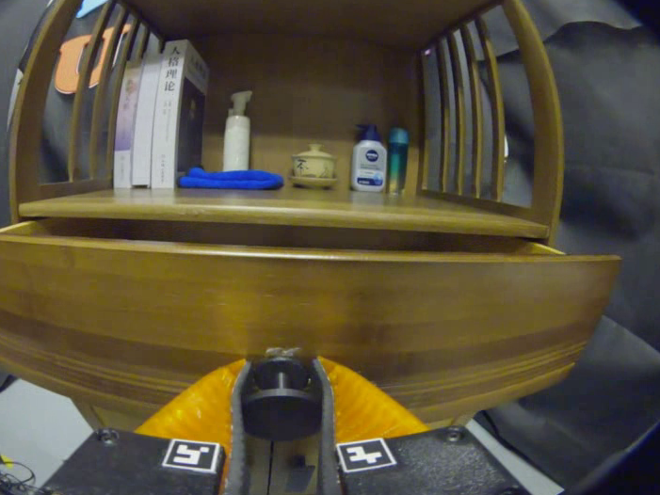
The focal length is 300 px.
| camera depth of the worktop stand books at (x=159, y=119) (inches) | 13.3 |
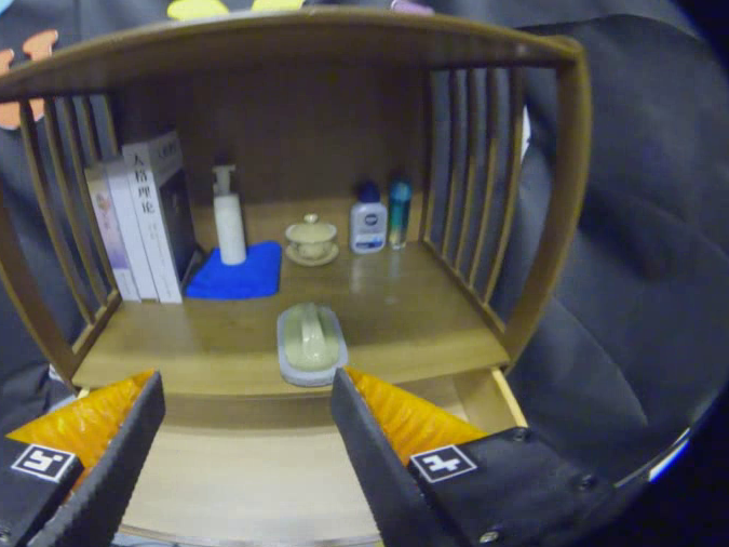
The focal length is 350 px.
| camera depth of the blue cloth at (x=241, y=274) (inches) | 20.5 |
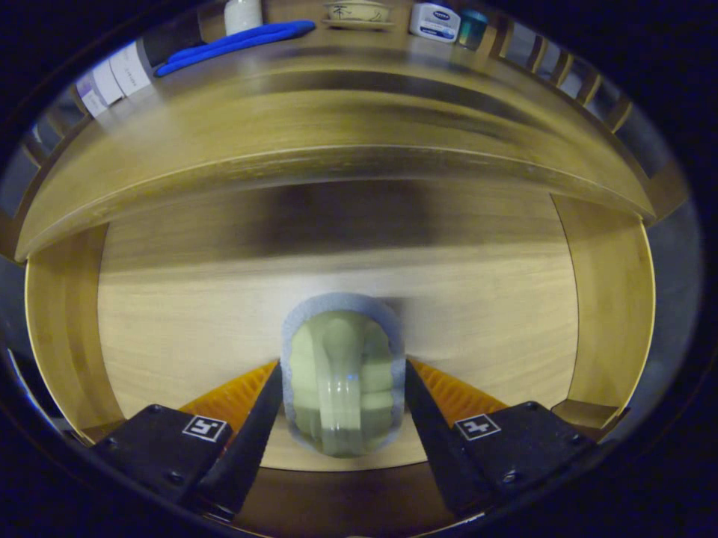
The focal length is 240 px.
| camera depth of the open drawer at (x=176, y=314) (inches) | 5.1 |
